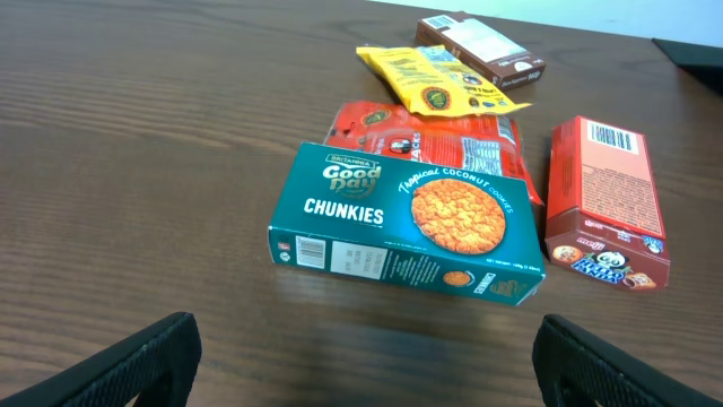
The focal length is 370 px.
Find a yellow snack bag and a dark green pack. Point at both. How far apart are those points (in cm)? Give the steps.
Yellow snack bag: pixel (441, 89), depth: about 33.5 cm
Dark green pack: pixel (345, 231), depth: about 21.5 cm
Gap across the image: about 14.5 cm
Depth gap = 33.5 - 21.5 = 12.0 cm
Straight-line distance = sqrt(gap across the image^2 + depth gap^2) = sqrt(14.5^2 + 12.0^2) = 18.8 cm
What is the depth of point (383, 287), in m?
0.241
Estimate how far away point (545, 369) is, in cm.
9.0
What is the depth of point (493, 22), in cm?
54.3
